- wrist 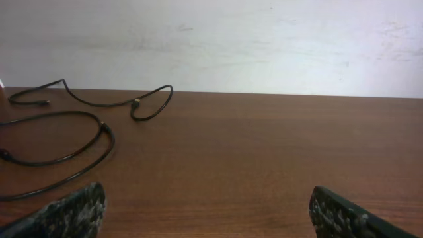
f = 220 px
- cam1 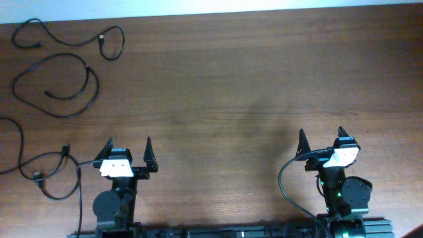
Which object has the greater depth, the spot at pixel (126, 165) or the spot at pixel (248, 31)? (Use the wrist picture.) the spot at pixel (248, 31)
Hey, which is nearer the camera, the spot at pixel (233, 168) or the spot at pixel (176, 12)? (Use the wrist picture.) the spot at pixel (233, 168)
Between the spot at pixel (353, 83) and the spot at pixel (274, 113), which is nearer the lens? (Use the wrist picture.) the spot at pixel (274, 113)
